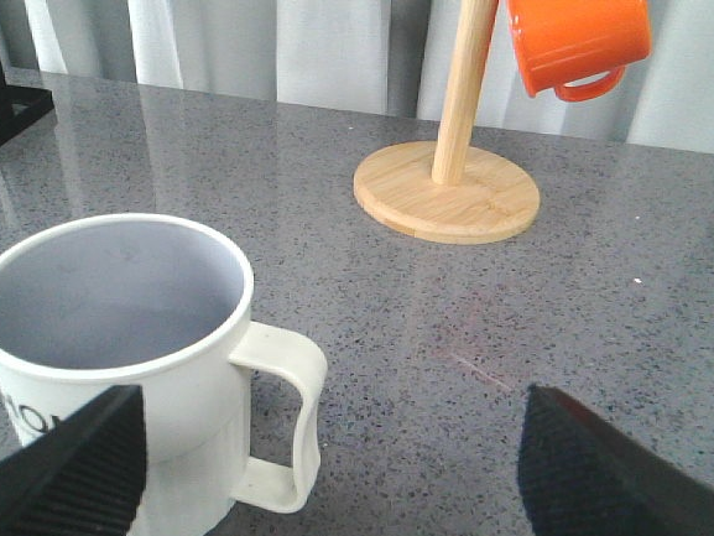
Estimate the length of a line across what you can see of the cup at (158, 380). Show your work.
Real size ≈ 12.2 cm
Endpoints: (40, 233), (258, 505)
Size in the image = √((258 − 40)² + (505 − 233)²) = 349 px
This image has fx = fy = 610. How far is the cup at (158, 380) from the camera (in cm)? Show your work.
Depth = focal length × real size ÷ size in the image = 610 × 12.2 ÷ 349 = 21.3 cm
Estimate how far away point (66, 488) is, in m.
0.083
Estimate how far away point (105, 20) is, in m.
0.587
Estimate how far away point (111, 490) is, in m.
0.098
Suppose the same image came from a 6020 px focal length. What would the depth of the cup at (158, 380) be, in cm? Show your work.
Depth = focal length × real size ÷ size in the image = 6020 × 12.2 ÷ 349 = 210.4 cm
